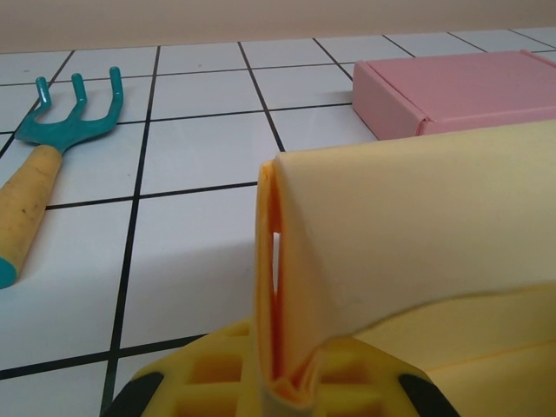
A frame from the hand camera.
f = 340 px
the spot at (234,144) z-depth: 26 cm
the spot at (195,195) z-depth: 21 cm
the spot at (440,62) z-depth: 27 cm
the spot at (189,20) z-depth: 44 cm
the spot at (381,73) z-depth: 26 cm
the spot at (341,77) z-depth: 36 cm
